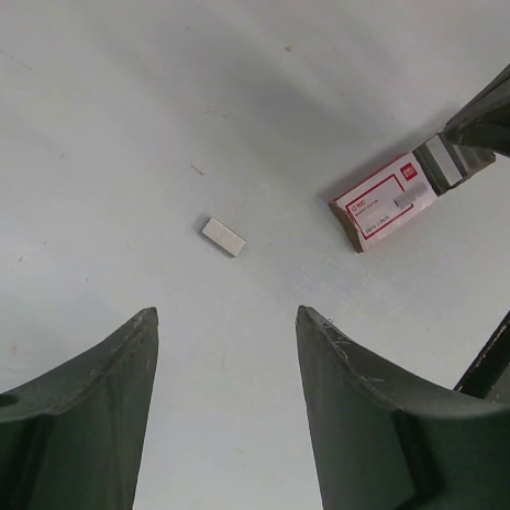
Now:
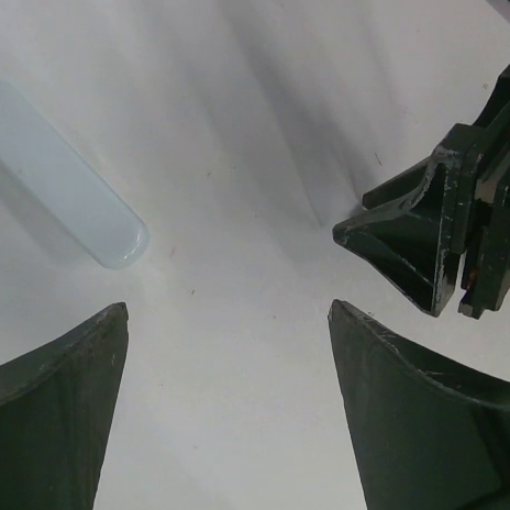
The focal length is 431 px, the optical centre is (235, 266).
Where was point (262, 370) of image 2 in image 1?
[159, 426]
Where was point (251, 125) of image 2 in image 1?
[43, 190]
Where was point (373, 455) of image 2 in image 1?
on the gripper
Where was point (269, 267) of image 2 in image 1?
[123, 321]
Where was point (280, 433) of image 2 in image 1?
[207, 480]
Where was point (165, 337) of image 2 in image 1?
hidden
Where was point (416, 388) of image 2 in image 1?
on the gripper
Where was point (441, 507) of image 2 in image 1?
on the gripper
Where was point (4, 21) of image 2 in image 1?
out of view
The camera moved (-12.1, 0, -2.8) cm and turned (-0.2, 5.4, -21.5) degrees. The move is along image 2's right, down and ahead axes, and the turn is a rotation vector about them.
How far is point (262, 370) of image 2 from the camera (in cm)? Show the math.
In image 1: (159, 426)
Lens distortion: small
Corrected for the turn = (159, 426) rotated by (0.2, -5.4, 21.5) degrees = (62, 381)
Shift in x = 62 - 262 = -200 px
Pixels from centre = 62 - 235 = -173 px
Depth = (focal length * move right - pixels from centre * move ahead) / shift = (431 * (-12.1) - (-173) * (-2.8)) / (-200) = (-5215.1 - 484.4) / (-200) = -5699.5 / (-200) = 28.5 cm
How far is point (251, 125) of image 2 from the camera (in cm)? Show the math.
In image 1: (43, 190)
Lens distortion: small
Corrected for the turn = (43, 190) rotated by (0.2, -5.4, 21.5) degrees = (37, 109)
Shift in x = 37 - 251 = -214 px
Pixels from centre = 37 - 235 = -198 px
Depth = (focal length * move right - pixels from centre * move ahead) / shift = (431 * (-12.1) - (-198) * (-2.8)) / (-214) = (-5215.1 - 554.4) / (-214) = -5769.5 / (-214) = 27.0 cm
